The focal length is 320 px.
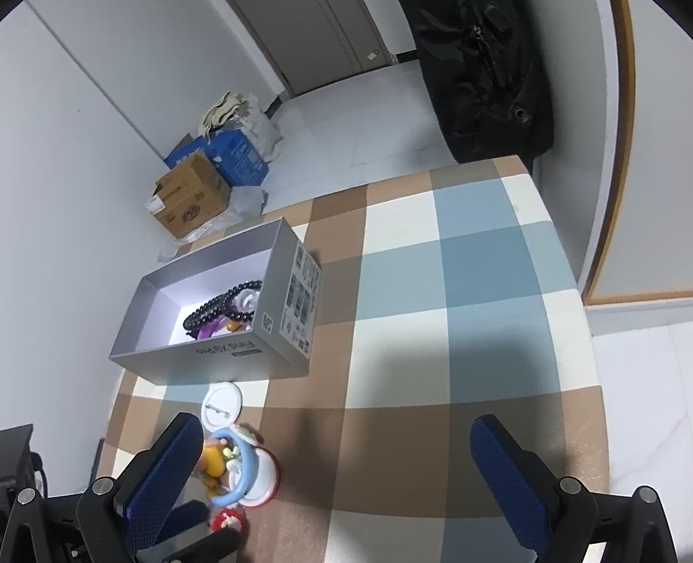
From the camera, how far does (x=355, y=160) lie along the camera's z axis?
120.5 cm

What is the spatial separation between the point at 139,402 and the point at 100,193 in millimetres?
1030

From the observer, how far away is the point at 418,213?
26.1 centimetres

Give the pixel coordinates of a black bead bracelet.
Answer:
[220,303]

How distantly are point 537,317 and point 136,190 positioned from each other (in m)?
1.343

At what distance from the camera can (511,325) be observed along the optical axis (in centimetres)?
17.0

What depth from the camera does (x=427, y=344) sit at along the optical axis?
187 millimetres

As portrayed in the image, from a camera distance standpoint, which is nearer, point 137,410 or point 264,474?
point 264,474

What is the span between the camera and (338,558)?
123 mm

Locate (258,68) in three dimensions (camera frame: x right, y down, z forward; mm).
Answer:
(-643, -1655, 2004)

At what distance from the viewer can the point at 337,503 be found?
14.6 centimetres

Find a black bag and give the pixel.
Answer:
[480, 55]

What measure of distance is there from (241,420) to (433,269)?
0.174 m

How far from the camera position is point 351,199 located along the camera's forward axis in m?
0.313

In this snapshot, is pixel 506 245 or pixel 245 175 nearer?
pixel 506 245

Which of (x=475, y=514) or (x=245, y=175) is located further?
(x=245, y=175)

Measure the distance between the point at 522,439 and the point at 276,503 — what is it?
146 millimetres

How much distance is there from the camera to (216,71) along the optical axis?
156.0 cm

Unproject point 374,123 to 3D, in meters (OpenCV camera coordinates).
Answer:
(0.133, -0.738, 1.363)
